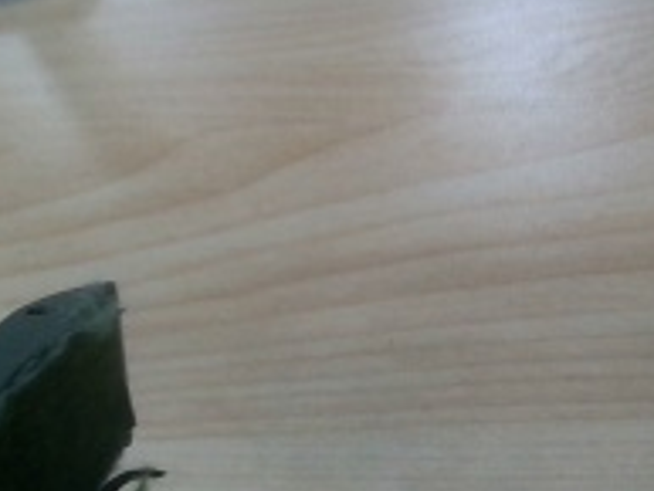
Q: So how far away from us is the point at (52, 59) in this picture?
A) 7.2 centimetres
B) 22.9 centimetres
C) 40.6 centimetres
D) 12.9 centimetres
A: B
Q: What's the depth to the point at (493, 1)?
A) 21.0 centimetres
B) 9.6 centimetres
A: A
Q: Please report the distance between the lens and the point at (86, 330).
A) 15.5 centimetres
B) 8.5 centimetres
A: B
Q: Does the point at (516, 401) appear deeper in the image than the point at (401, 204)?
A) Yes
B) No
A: B
